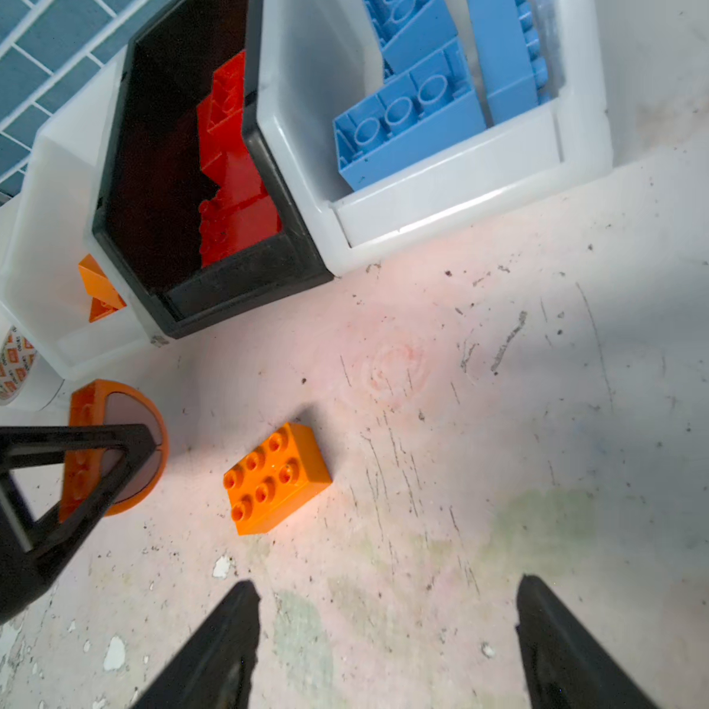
Suppose the image is a map with north at the top. Is the blue lego at (x=408, y=122) north of the orange brick at (x=278, y=476)? Answer in JSON. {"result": "yes"}
If the wrist rolled 180 degrees so the camera is upside down, would the orange brick at (x=278, y=476) show up to the left or right of the blue lego at (x=408, y=122)? Answer in JSON. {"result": "right"}
Measuring each object's horizontal distance from the right edge of the image, which is farther, the orange brick at (x=278, y=476) or the blue lego at (x=408, y=122)? Answer in JSON. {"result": "the orange brick"}
